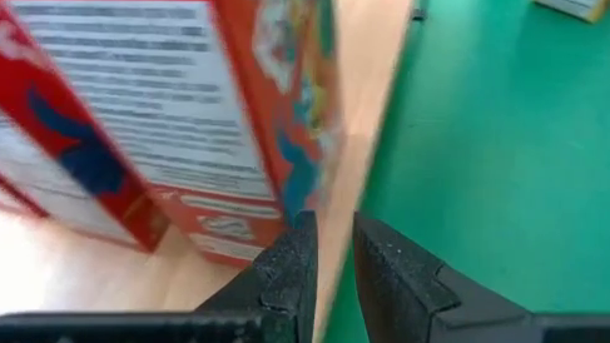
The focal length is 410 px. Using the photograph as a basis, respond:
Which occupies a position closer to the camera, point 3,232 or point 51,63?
point 51,63

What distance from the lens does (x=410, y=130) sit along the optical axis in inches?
9.48

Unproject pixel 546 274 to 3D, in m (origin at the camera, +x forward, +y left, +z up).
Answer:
(0.185, -0.109, -0.046)

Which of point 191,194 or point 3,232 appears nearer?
point 191,194

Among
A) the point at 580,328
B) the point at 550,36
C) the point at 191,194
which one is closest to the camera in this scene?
the point at 580,328

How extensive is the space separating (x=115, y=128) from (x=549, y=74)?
0.259m

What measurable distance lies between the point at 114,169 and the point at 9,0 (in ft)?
0.248

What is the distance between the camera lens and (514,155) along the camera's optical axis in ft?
0.729

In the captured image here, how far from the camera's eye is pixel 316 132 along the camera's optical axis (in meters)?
0.121

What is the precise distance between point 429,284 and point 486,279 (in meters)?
0.138

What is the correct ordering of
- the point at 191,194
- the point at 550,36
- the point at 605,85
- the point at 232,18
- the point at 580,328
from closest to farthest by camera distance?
the point at 580,328 → the point at 232,18 → the point at 191,194 → the point at 605,85 → the point at 550,36

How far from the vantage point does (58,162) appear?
0.371 feet

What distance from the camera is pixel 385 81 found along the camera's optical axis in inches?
8.06

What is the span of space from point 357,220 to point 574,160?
175mm

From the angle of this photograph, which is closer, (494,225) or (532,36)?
(494,225)

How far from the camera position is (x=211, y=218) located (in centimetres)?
11.8

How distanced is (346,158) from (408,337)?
11.8 cm

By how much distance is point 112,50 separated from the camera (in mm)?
67

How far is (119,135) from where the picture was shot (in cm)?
9.0

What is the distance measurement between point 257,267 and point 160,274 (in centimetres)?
10.0

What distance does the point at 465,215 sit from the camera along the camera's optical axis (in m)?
0.206

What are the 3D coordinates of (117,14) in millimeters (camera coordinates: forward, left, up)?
(60, 29, 24)

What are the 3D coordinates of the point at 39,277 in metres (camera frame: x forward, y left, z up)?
(0.163, 0.108, -0.043)
